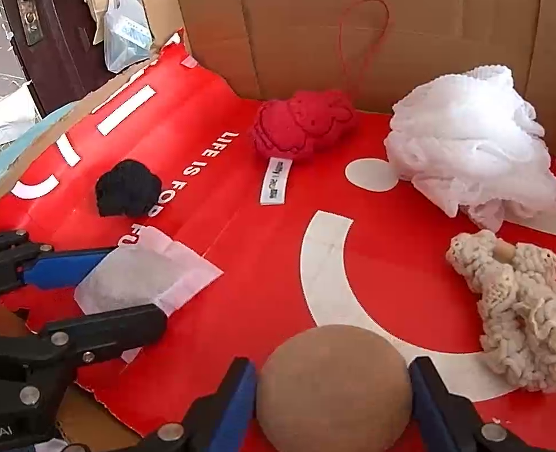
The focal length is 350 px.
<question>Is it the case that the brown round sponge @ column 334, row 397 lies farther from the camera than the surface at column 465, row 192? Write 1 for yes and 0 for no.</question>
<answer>0</answer>
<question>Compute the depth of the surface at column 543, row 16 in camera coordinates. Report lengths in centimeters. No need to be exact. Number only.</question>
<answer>14</answer>
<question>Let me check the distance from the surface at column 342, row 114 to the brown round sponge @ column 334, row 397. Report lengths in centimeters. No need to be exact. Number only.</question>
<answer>17</answer>
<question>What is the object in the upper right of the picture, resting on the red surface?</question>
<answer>It is a bunched-up white mesh puff resembling a bath pouf.</answer>
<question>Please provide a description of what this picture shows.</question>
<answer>Robotic grippers are working over a red surface with white lettering inside a cardboard box, where a round brown item, a white packet and several soft, textured objects can be seen.</answer>
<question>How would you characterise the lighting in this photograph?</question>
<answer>Bright and fairly even.</answer>
